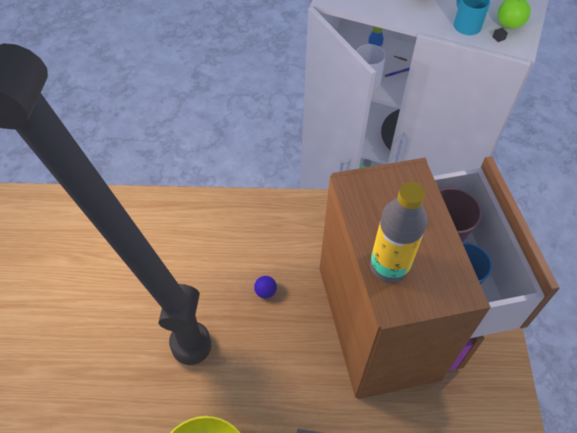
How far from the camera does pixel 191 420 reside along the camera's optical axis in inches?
38.78

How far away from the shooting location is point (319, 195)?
50.56 inches

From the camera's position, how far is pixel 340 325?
1066 mm

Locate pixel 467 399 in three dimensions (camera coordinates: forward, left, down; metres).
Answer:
(1.051, -0.306, 0.314)

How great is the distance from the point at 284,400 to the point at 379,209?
38.1cm

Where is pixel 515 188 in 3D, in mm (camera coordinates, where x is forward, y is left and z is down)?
(2346, -869, -106)

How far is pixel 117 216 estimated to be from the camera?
0.739m

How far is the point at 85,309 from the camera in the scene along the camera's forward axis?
1.136 metres

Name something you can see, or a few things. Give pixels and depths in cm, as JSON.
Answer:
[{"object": "ball", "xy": [265, 286], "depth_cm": 112.0}]

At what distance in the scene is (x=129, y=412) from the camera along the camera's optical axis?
3.386ft

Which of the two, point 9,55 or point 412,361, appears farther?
point 412,361

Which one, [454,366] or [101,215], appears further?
[454,366]

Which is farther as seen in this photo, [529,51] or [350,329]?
[529,51]

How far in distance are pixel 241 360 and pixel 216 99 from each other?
5.546 feet

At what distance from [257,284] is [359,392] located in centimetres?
26.6

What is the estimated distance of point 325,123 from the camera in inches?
73.61

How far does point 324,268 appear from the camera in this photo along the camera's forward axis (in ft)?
3.712

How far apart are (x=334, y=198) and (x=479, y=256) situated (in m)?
0.246
